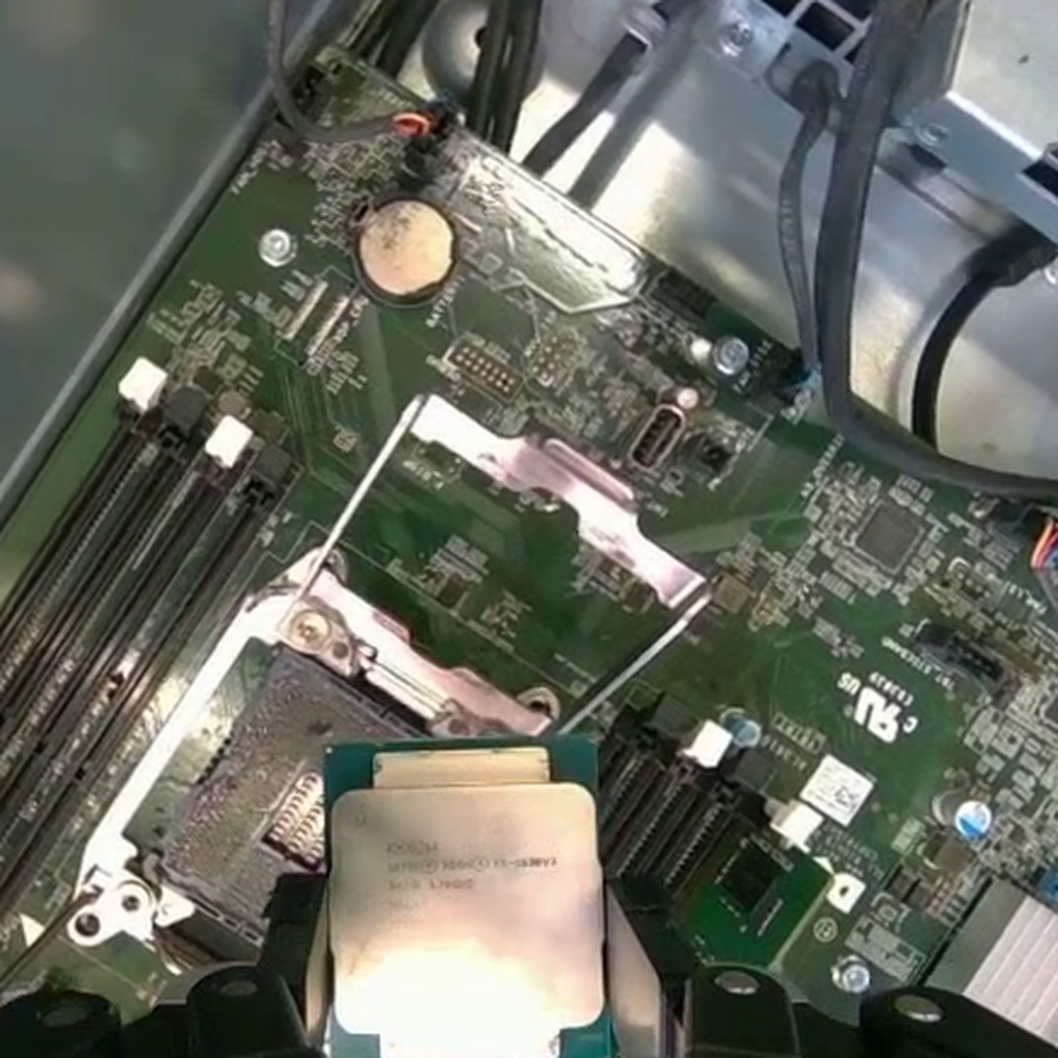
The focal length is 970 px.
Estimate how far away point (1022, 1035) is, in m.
0.10
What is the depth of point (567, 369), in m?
0.21
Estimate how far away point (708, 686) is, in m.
0.21
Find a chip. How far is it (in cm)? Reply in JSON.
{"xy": [889, 536], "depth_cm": 21.1}
